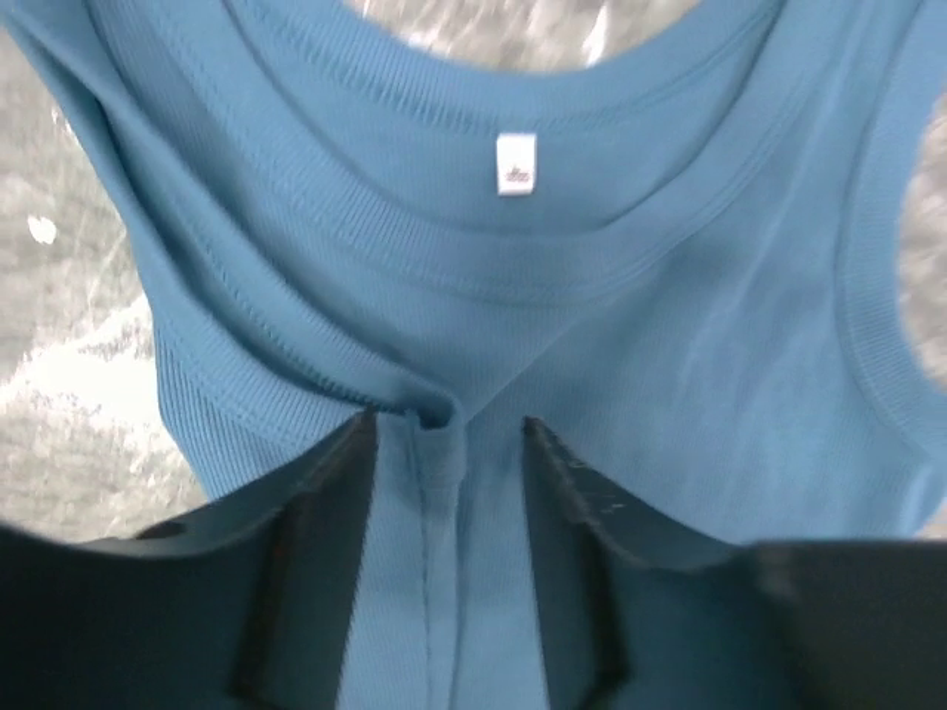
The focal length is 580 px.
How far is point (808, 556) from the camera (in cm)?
3.3
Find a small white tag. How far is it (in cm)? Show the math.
Position in the image: (514, 147)
Opposite edges: (515, 133), (515, 194)
Size in the image = 194 − 133 = 61 px
Actual size ≈ 1.8 cm
Distance = focal length × actual size ÷ size in the image = 580 × 1.8 ÷ 61 = 17.1 cm
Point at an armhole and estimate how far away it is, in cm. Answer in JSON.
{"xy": [906, 398], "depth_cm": 21.9}
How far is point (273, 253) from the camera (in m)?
0.167
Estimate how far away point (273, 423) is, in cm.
16.7
